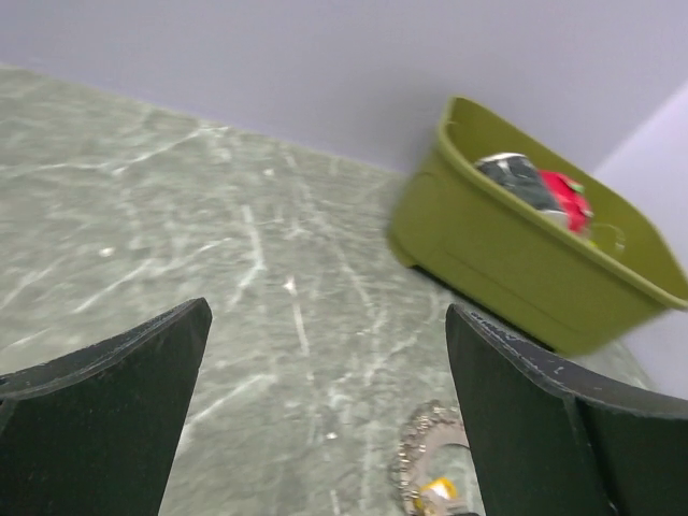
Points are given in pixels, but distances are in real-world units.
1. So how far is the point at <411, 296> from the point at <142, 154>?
~363 mm
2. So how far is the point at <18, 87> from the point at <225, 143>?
~232 mm
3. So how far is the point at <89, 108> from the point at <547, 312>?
~614 mm
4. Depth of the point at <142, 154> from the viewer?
~485 mm
